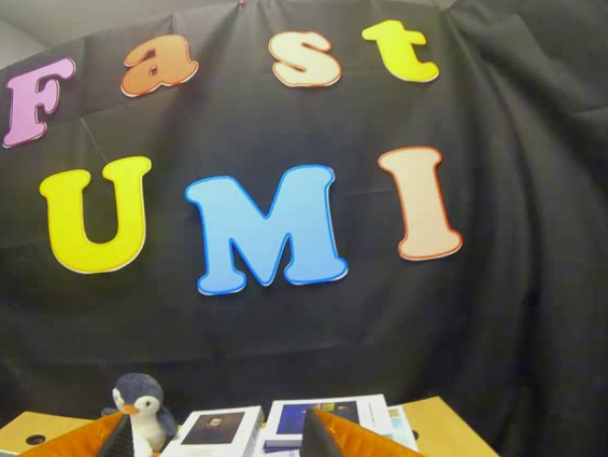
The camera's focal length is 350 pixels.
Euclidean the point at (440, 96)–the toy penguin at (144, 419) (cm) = 112
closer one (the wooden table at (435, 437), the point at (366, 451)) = point at (366, 451)
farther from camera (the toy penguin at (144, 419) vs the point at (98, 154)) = point at (98, 154)
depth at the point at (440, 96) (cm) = 87
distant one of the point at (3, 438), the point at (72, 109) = point at (72, 109)
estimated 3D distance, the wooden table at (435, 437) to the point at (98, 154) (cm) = 112
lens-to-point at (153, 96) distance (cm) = 86
